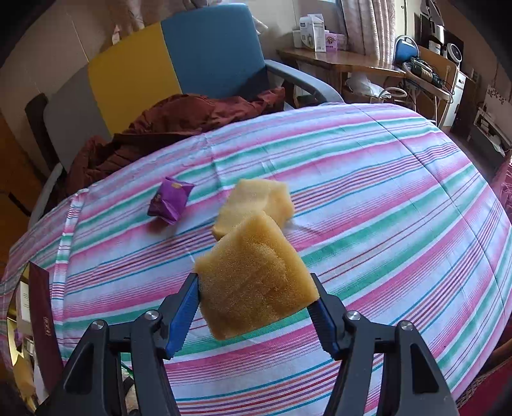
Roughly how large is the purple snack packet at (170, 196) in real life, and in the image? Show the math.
Physical size ~ 5.1 cm
Edges: (161, 219), (178, 180)
Apparent size = sqrt((178 - 161)**2 + (219 - 180)**2) = 43 px
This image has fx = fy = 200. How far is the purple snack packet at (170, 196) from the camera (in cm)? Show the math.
Depth = focal length * physical size / apparent size = 200 * 5.1 / 43 = 23.7 cm
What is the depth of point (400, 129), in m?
0.279
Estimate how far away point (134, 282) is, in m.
0.195
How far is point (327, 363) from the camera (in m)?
0.126
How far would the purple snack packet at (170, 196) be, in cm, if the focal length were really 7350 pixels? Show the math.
Depth = focal length * physical size / apparent size = 7350 * 5.1 / 43 = 871.7 cm
